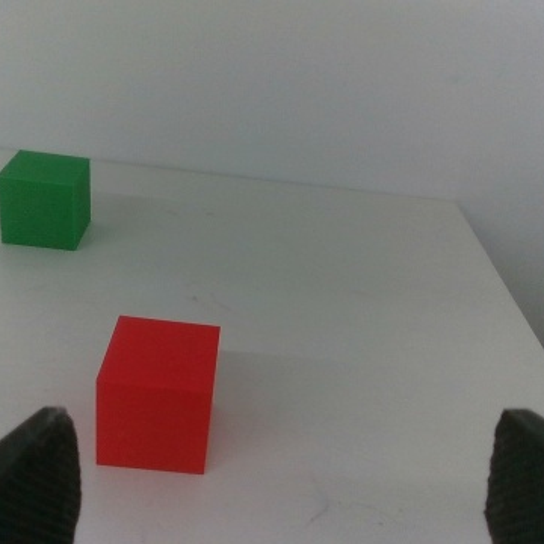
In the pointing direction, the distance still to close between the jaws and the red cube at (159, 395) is 16.1 cm.
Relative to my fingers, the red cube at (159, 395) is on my left.
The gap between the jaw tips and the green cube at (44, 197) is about 39.3 cm.
